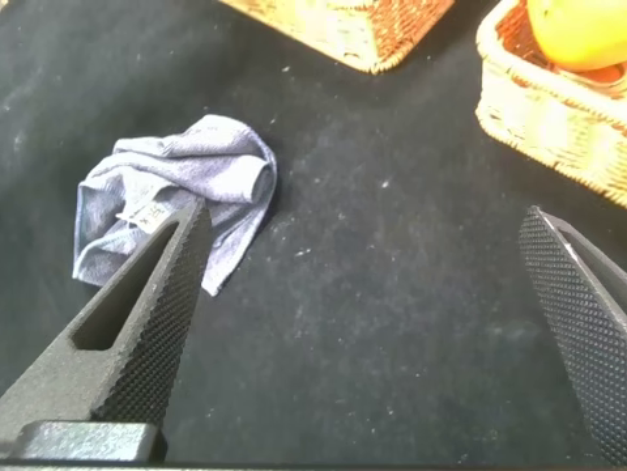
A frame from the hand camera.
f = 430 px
Along the camera's viewing axis, the spot at 115,251 is 0.30 m out.
In the real scene, the spot at 282,314 and the spot at 293,219 are separated by 0.07 m, point to point.
The z-distance from the camera to the spot at 410,347 is 0.25 m.
